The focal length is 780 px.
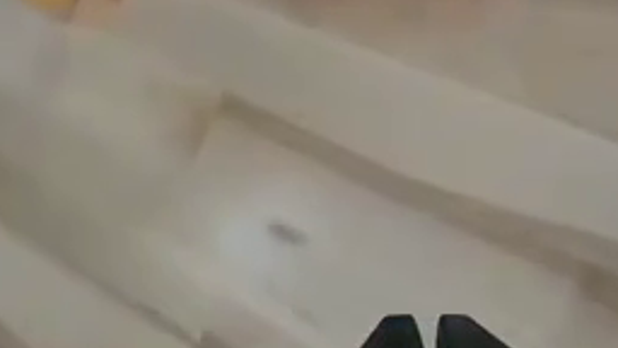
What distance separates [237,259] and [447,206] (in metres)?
0.110

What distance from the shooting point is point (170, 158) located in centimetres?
41.4

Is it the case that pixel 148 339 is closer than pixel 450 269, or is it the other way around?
pixel 450 269

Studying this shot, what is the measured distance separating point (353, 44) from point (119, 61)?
0.151 m

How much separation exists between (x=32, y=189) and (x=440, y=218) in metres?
0.260

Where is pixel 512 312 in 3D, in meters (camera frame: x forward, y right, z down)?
(0.300, 0.080, 0.054)

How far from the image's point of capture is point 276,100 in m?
0.381

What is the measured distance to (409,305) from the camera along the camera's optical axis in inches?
12.78

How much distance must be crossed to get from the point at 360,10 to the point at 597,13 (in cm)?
10.8

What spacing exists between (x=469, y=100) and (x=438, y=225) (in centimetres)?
5.4

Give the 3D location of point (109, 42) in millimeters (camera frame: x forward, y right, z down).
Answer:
(454, -110, -73)

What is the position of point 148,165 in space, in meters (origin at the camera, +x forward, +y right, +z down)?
(0.421, -0.083, -0.004)

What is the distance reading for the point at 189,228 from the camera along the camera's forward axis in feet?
1.307

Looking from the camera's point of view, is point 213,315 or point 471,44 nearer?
point 471,44

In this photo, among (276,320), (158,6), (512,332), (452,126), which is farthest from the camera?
(158,6)

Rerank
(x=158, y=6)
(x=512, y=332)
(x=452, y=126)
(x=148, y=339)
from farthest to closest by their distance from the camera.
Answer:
(x=158, y=6)
(x=148, y=339)
(x=452, y=126)
(x=512, y=332)

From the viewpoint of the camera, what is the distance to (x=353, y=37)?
14.31 inches

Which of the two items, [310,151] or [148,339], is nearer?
[310,151]

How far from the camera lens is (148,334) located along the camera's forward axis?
1.318 ft

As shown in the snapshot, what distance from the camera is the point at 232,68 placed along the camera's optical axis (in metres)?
0.401

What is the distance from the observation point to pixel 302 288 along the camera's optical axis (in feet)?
1.166

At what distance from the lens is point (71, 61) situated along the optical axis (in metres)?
0.470

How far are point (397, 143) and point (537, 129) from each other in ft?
0.204
